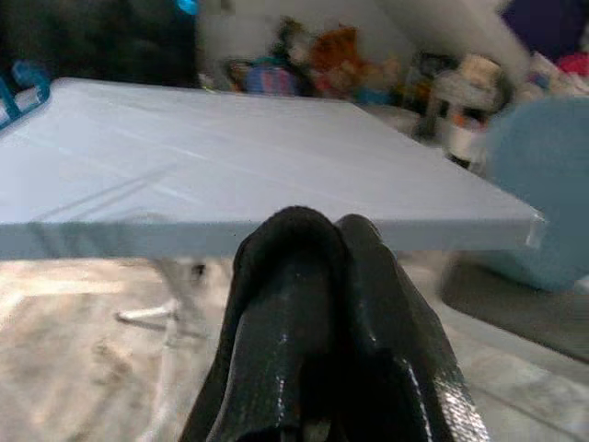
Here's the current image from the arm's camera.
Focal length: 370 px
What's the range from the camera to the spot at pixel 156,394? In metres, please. ~0.965 metres
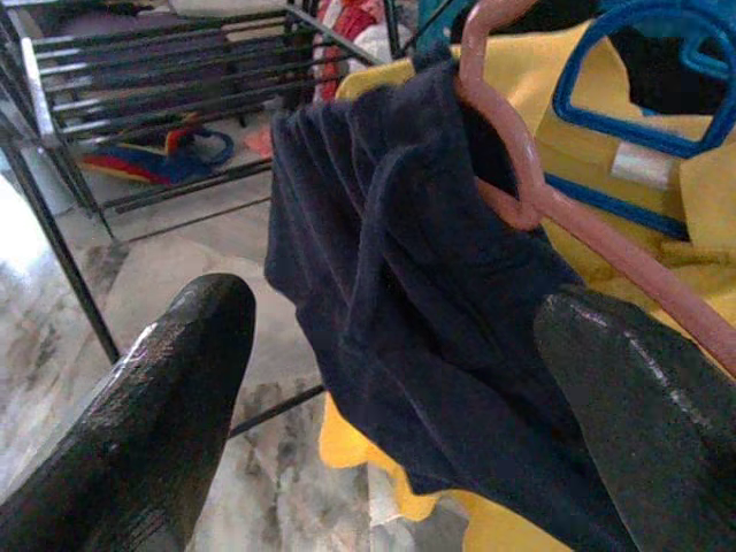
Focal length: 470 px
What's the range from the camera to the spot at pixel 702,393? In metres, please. ~0.062 metres
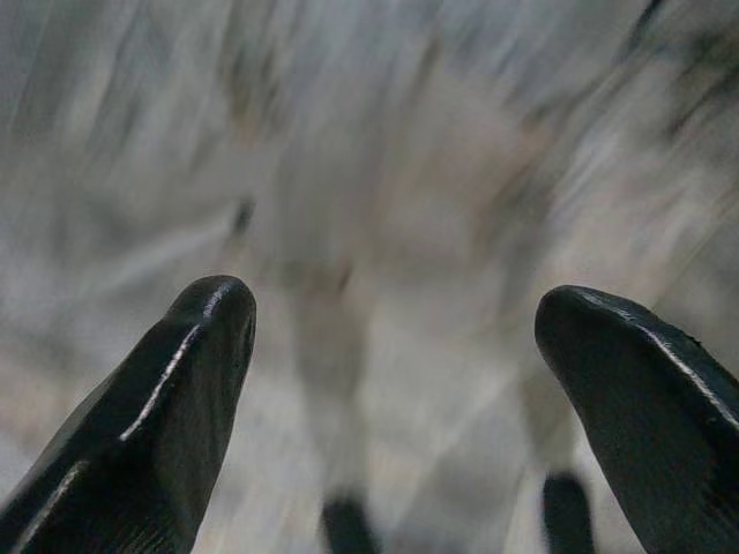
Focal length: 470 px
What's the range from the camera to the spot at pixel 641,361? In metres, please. ~0.071 metres
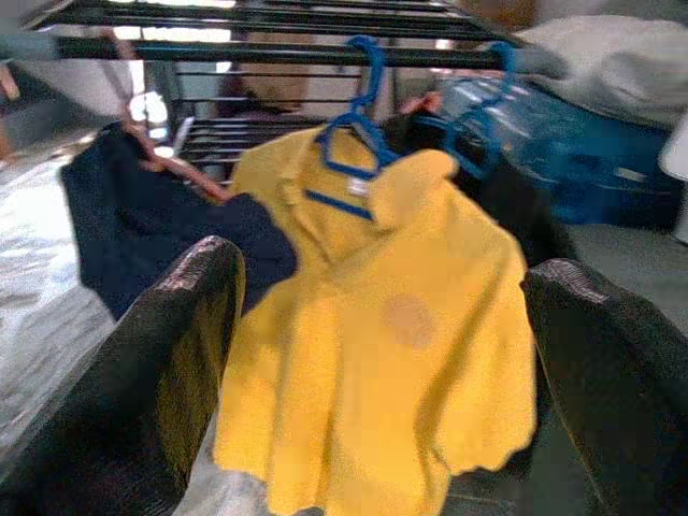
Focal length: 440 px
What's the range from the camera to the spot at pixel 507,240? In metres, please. ~0.369 metres
